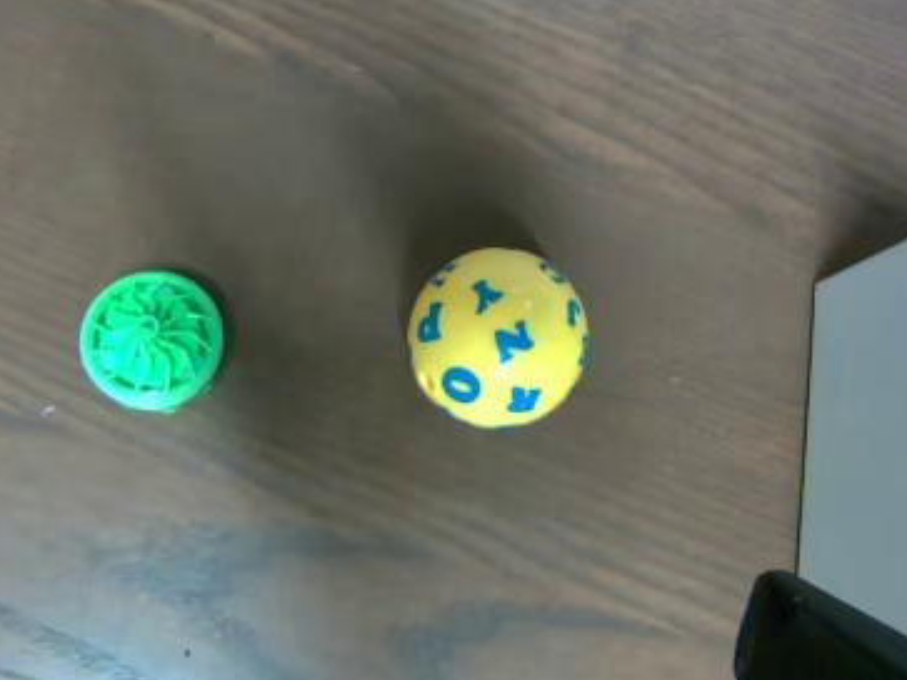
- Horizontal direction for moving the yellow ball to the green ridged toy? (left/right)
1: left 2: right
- 1
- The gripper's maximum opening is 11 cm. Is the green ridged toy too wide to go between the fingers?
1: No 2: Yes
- 1
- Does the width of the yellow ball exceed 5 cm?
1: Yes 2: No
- 1
